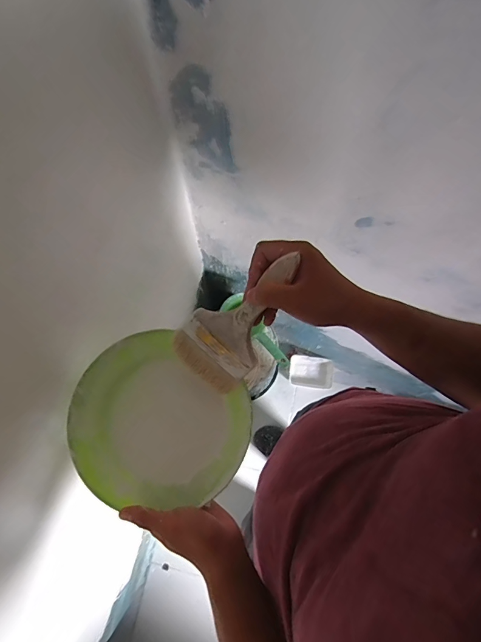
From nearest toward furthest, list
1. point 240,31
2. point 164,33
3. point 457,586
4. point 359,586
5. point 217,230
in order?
1. point 457,586
2. point 359,586
3. point 240,31
4. point 164,33
5. point 217,230

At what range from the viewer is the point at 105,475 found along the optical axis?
431mm

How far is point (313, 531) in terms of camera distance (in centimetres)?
31.0

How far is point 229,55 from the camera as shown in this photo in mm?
439

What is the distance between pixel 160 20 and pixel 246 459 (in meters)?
1.299

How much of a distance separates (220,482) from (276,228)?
48.6cm

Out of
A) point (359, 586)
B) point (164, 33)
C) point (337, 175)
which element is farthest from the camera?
point (337, 175)

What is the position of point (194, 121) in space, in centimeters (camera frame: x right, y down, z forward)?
(-7.2, -30.9, 57.2)

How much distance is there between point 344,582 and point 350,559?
0.015 metres

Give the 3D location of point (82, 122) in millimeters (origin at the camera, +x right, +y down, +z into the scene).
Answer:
(-242, -304, 564)

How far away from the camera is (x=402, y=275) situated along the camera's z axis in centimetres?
68.4

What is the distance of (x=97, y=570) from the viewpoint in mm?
978

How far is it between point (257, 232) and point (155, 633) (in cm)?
139.0

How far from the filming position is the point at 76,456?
42.6 centimetres

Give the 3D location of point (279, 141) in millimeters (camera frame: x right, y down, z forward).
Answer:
(56, -258, 531)

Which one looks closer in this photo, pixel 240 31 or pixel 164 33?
pixel 240 31

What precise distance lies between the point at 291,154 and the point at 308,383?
1.077 m

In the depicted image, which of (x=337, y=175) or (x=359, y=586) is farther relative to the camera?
(x=337, y=175)

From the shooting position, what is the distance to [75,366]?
35.21 inches

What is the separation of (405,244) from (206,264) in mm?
643

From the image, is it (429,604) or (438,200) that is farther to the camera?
(438,200)

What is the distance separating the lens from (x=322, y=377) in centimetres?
148.6

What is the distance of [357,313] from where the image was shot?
1.228 ft
